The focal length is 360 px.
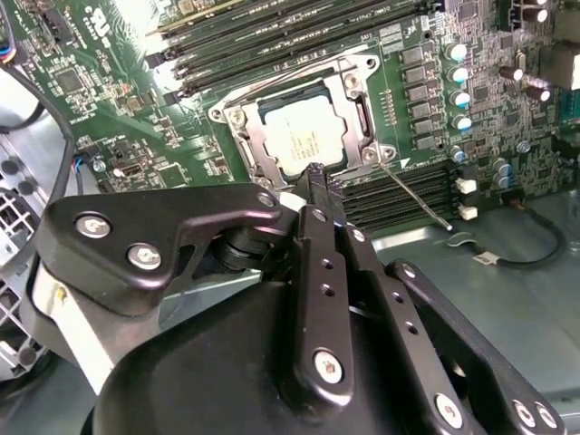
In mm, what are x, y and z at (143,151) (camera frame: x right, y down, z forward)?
(-93, -41, 230)

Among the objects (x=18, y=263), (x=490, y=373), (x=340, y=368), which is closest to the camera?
(x=340, y=368)

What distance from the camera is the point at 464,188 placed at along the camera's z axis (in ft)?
0.718

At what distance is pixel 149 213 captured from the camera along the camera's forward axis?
8.2 centimetres

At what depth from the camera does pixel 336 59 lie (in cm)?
19.8

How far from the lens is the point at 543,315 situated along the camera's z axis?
0.575ft

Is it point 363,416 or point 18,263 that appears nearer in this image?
point 363,416

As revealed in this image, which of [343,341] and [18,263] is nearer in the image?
[343,341]

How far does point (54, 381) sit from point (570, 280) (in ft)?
1.070

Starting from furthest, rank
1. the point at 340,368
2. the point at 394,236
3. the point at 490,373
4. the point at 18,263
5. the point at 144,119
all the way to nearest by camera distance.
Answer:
the point at 394,236 > the point at 144,119 > the point at 18,263 > the point at 490,373 > the point at 340,368

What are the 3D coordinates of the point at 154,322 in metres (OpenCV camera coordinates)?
(-0.027, 0.022, 0.073)

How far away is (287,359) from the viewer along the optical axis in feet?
0.208

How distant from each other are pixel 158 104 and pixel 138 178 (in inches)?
2.13

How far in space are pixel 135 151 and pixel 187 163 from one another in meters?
0.033

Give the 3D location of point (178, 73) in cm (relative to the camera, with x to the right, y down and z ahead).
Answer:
(-6.1, -7.8, 19.8)

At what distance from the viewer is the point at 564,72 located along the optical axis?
182mm

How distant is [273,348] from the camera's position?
69 mm

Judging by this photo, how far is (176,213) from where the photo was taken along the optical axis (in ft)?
0.283

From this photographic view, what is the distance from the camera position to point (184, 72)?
0.198m

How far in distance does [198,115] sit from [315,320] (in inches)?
6.98

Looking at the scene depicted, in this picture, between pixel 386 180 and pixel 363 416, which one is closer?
pixel 363 416

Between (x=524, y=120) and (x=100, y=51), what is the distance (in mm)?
251

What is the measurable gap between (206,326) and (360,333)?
0.124 ft
